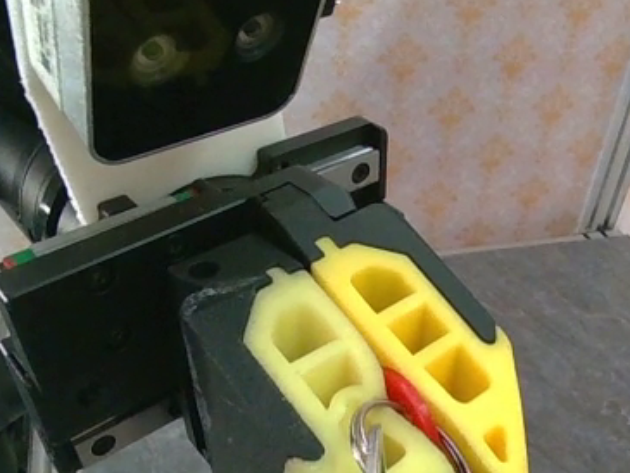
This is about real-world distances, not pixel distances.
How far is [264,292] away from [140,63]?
4.6 cm

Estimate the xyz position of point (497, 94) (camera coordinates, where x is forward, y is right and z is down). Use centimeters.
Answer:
(82.1, 22.2, -17.2)

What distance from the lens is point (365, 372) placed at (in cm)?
12.1

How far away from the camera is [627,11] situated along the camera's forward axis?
0.805m

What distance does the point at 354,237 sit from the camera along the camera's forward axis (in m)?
0.141

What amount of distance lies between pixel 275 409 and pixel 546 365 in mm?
610

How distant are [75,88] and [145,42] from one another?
0.53 inches

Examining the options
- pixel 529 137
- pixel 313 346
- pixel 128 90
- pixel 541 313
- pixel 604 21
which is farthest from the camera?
pixel 529 137

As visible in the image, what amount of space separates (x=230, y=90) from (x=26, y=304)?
0.171ft

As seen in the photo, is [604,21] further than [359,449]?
Yes

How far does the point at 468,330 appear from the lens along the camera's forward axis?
5.14 inches

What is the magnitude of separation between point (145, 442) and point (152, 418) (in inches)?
17.22

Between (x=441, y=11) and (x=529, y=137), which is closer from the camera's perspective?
(x=441, y=11)

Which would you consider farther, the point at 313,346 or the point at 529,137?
the point at 529,137

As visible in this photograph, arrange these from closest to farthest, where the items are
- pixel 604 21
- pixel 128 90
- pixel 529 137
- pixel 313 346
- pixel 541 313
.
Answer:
pixel 128 90 → pixel 313 346 → pixel 541 313 → pixel 604 21 → pixel 529 137

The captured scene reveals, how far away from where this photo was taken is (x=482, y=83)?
31.84 inches

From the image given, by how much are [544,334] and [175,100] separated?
26.08 inches

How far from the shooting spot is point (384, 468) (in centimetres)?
11.1

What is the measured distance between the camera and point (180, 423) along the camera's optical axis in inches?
22.99

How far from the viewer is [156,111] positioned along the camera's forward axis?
0.114 meters

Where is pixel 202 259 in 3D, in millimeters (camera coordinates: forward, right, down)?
(136, -22, 5)

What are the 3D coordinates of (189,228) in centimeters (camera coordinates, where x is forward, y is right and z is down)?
(13.8, -2.5, -0.1)

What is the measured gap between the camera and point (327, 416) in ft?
0.370
